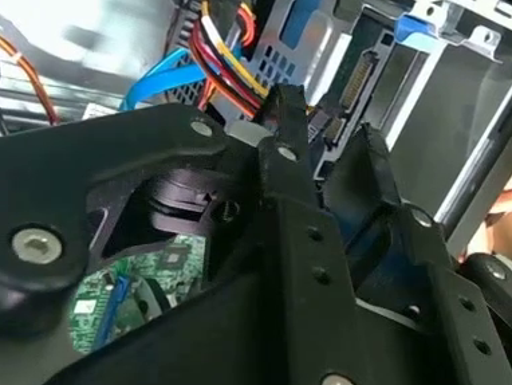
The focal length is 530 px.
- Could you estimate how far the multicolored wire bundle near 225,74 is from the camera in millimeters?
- 161 mm.
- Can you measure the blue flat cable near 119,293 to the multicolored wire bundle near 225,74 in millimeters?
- 248 mm.
